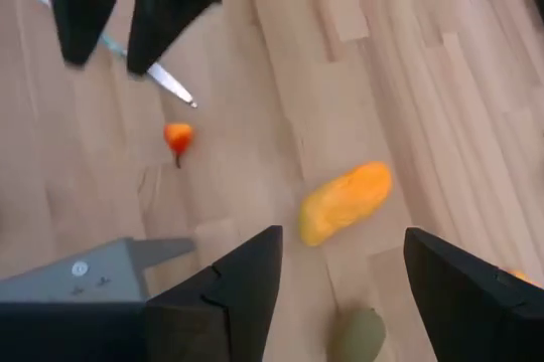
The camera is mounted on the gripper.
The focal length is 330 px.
Moving forward 30 centimeters along where it's aimed, does the hand stay short of the yellow oblong fruit at (x=346, y=200)? -> no
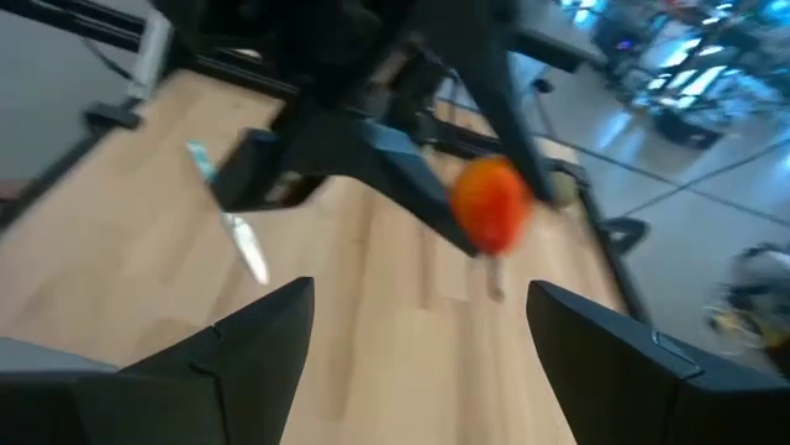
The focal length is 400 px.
Moving forward 5 centimeters along where it's aimed, does the hand stay short of the orange-yellow fruit? -> no
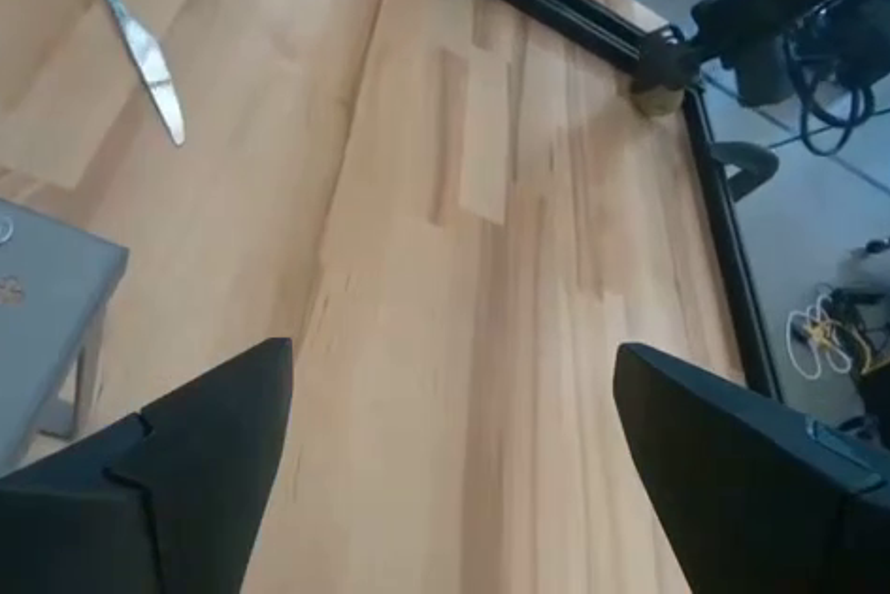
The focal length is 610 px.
Moving forward 70 centimeters along where it's aimed, does the hand stay short of the knife? -> no
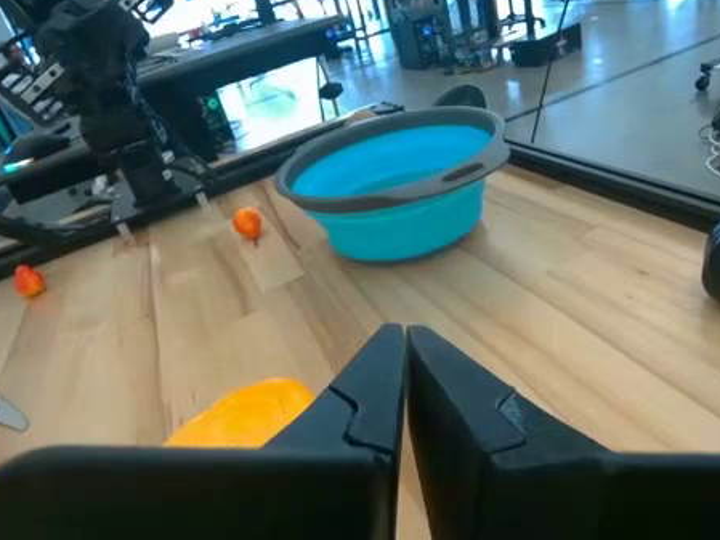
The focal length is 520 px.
Moving forward 20 centimeters along where it's aimed, does the hand stay short of the blue bowl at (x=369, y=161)? -> yes
